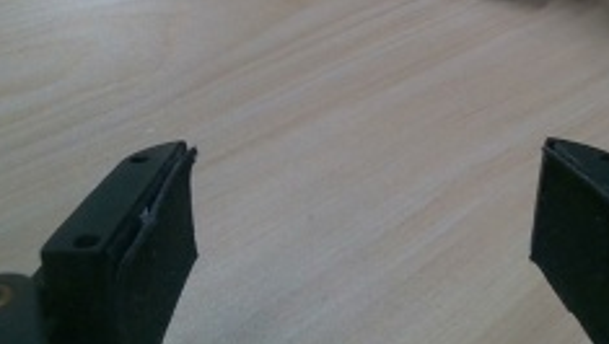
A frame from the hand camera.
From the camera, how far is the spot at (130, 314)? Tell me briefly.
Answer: Maybe 7.3 centimetres.
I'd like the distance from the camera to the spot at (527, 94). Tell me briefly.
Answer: About 22.8 centimetres.
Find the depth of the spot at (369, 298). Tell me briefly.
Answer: About 16.4 centimetres from the camera.
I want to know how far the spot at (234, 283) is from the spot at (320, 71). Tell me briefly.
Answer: approx 9.0 centimetres
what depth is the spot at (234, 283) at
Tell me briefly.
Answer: Roughly 15.8 centimetres.
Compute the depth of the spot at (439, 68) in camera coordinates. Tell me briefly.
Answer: Maybe 22.5 centimetres.
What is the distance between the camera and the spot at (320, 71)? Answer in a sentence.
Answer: I'd estimate 20.9 centimetres.
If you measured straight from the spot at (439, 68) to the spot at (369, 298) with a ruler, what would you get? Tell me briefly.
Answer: Straight line: 10.6 centimetres.
